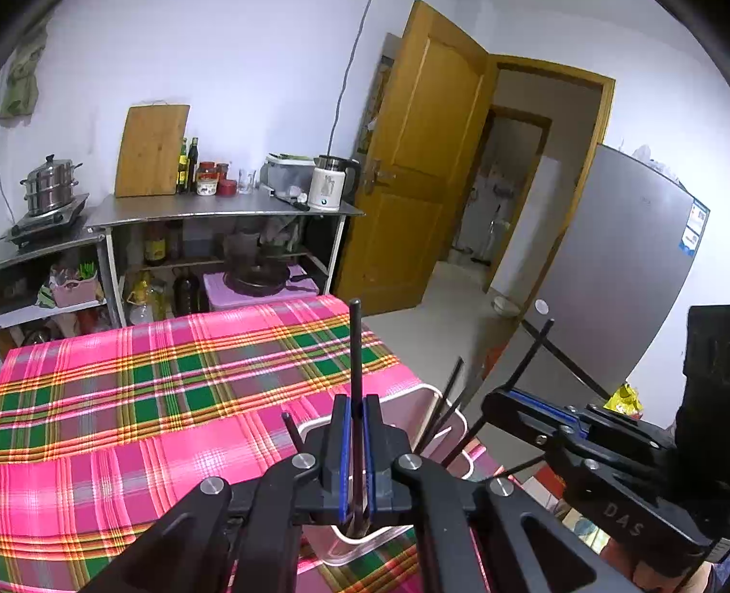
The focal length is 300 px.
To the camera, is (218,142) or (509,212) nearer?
(218,142)

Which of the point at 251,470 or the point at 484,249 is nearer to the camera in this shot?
the point at 251,470

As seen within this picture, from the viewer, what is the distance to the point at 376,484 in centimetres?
6.8

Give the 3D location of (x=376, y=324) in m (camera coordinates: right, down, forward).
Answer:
(0.076, 0.183, 1.906)

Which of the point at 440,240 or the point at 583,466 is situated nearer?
the point at 583,466

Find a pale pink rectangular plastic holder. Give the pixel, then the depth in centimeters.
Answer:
[427,399], 28.0 centimeters

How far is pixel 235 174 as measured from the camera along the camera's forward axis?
4.338ft

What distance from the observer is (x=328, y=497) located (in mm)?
65

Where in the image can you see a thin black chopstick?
[355, 351]

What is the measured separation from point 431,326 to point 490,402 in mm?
1981

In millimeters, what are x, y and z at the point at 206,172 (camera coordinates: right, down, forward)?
(-742, -608, 1175)

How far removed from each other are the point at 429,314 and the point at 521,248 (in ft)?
4.303

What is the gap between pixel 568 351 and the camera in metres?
0.888

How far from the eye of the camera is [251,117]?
1207mm

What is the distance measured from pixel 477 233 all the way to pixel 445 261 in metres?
0.717

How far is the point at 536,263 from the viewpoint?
2528 millimetres

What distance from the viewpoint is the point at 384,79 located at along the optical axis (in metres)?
1.419

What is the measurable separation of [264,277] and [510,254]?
245.9 cm

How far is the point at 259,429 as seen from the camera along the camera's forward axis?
328 millimetres
